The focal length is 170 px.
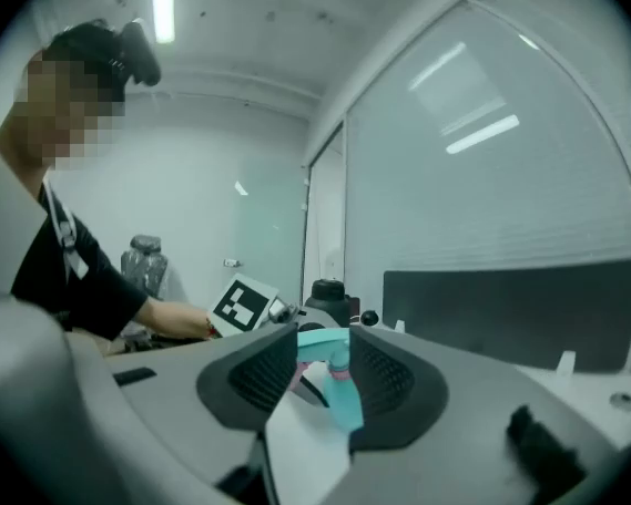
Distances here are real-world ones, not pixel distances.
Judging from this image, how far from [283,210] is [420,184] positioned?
163.2 centimetres

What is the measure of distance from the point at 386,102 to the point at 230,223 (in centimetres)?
185.0

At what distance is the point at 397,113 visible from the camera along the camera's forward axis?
27.91 inches

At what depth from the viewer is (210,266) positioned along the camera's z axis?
168.7cm

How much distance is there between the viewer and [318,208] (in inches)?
76.67

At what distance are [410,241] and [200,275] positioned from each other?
6.467 feet

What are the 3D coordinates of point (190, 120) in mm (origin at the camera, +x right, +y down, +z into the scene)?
(-1768, -1820, 1624)

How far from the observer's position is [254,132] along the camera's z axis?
1938 millimetres

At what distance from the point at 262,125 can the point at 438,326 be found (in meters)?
2.820

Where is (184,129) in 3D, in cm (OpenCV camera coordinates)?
(-179.2, -164.7, 159.9)

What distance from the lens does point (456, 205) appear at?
0.459 metres

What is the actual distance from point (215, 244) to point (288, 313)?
6.106 ft

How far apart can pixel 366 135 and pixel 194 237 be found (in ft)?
6.374

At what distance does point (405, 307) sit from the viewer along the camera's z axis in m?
0.577

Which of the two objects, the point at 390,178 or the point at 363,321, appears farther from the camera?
the point at 390,178

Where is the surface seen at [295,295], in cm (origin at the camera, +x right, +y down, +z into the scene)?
(-23.7, 50.9, 196.0)

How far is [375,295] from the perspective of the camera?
0.798m

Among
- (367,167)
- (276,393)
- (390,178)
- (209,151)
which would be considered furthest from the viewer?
(209,151)

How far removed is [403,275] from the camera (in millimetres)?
603

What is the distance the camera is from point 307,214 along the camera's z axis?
201.5 cm

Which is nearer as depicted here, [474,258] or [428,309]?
[474,258]

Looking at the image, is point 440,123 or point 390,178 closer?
point 440,123

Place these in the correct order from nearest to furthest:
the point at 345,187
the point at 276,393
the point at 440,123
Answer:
1. the point at 276,393
2. the point at 440,123
3. the point at 345,187
